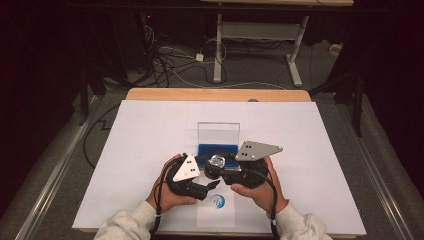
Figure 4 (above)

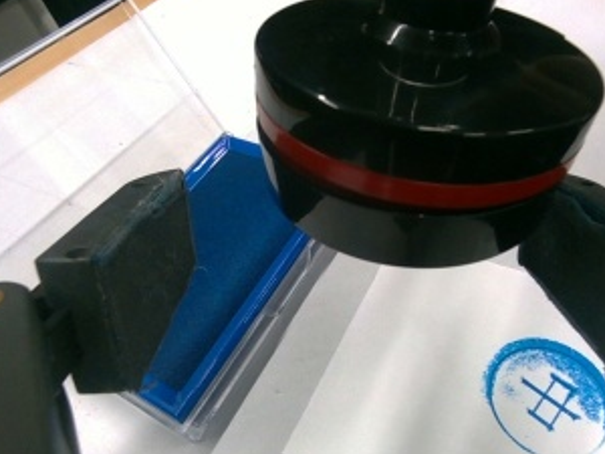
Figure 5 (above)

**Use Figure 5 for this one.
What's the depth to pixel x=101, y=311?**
7.1 cm

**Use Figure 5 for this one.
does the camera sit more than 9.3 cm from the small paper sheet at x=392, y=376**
yes

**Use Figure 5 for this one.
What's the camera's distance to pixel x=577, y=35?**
29.0 cm

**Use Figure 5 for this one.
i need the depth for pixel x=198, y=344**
17.3 cm

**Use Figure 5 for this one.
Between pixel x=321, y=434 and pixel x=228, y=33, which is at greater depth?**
pixel x=228, y=33

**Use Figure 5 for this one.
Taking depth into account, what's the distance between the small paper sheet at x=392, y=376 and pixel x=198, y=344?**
7.5 cm

